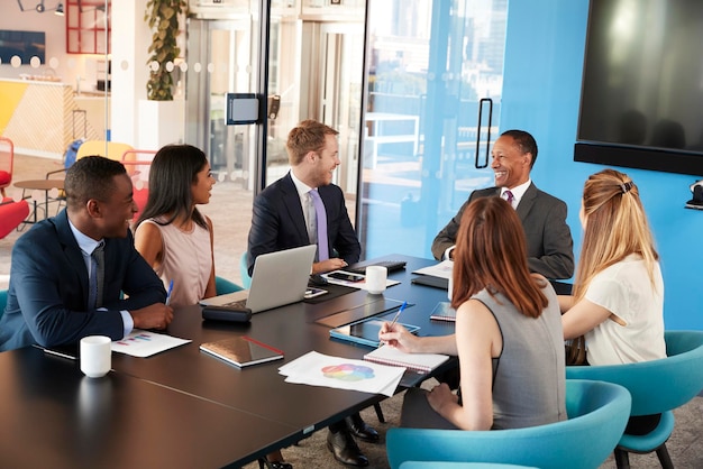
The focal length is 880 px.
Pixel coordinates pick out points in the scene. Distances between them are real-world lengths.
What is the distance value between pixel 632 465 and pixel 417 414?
5.75 feet

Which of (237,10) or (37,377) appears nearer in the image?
(37,377)

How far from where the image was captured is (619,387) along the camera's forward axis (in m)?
2.65

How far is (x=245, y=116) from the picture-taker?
6.55m

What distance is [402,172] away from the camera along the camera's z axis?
6668 millimetres

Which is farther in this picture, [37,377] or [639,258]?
[639,258]

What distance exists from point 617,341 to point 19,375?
202 centimetres

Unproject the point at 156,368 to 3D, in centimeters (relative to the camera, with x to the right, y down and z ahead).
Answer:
(-59, 40, 264)

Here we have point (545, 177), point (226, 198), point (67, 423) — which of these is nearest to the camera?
point (67, 423)

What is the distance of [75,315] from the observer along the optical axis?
9.25 feet

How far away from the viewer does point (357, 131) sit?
6969 millimetres

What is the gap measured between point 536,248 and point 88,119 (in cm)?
308

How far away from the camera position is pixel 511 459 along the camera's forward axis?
7.54 ft

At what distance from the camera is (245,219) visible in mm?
7133

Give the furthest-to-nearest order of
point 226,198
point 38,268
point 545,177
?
point 226,198 → point 545,177 → point 38,268

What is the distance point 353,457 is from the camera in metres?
3.79

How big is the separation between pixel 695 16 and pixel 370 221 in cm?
286

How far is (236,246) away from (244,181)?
0.66m

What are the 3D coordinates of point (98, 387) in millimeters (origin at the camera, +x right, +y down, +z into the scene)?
(-709, 429, 2461)

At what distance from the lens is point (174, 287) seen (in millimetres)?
3773

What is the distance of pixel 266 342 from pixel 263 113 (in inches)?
155

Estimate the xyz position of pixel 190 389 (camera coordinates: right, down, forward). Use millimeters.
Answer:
(-454, 438, 2477)

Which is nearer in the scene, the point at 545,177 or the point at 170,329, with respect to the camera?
the point at 170,329
